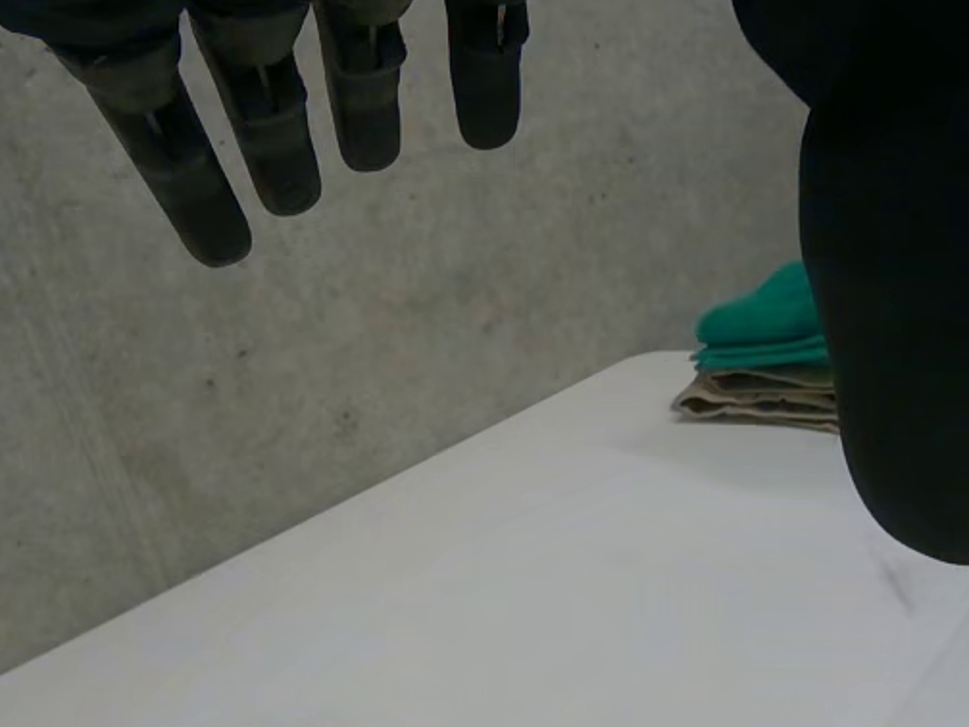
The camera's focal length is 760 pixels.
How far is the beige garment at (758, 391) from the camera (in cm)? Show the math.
Real span ≈ 4.4 cm
Edge pixels: (755, 422), (760, 371)
Span in pixels = √((760 - 755)² + (422 - 371)²) = 51 px
Distance from the camera = focal length × real span / span in pixels = 760 × 4.4 / 51 = 65.6 cm
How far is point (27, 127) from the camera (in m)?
0.554
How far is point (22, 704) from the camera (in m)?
0.515
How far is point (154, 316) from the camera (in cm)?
62.2
